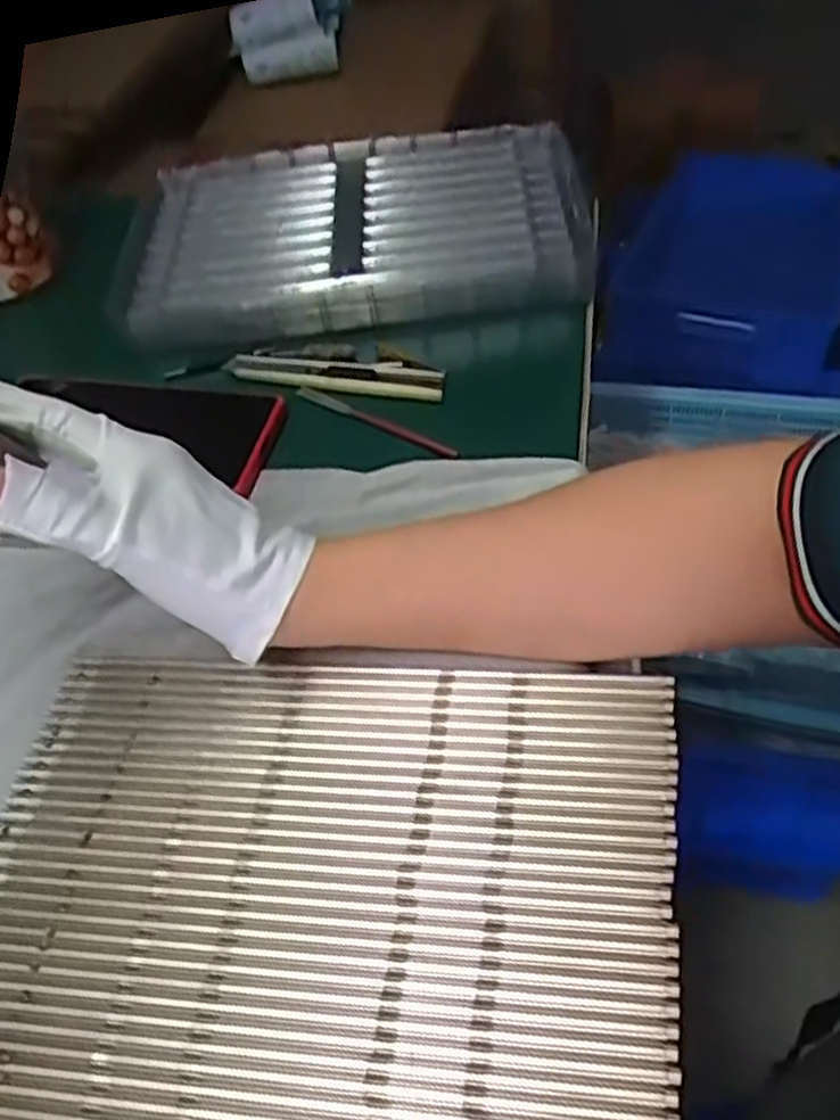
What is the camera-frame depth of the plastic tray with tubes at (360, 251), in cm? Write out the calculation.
Edge pixels: (137, 274), (592, 213)
Actual size across the view ≈ 29.4 cm
Apparent size = √((592 − 137)² + (274 − 213)²) = 459 px
Focal length ≈ 900 px
Distance from the camera = focal length × actual size / apparent size = 900 × 29.4 / 459 = 57.6 cm
